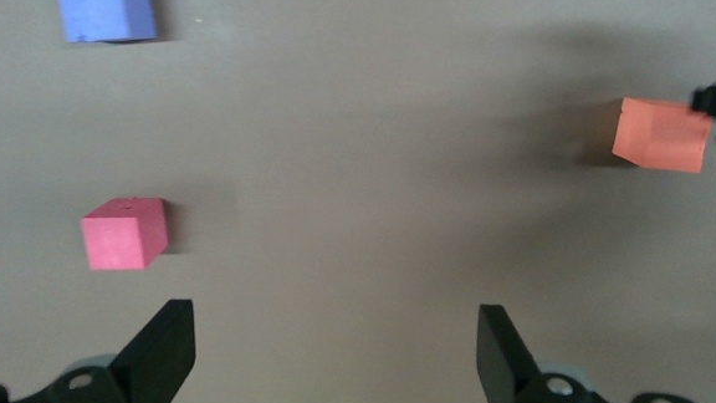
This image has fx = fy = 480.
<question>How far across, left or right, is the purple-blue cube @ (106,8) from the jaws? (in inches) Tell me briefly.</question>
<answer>That's 9.3 in left.</answer>
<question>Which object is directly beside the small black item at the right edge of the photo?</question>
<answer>The orange block.</answer>
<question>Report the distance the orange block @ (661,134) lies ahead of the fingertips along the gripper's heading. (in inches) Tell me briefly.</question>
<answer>12.0 in.</answer>
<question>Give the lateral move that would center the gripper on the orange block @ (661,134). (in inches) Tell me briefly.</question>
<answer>That's 11.6 in right.</answer>
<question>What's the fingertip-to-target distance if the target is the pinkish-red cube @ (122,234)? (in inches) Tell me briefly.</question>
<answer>16.5 in from the fingertips.</answer>
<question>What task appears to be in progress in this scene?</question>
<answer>A robotic gripper appears to be positioned to pick up or sort coloured blocks.</answer>
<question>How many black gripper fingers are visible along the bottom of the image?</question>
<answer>There are two black gripper fingers along the bottom of the image.</answer>
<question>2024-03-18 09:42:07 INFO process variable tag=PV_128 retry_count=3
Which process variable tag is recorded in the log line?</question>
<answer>PV_128</answer>
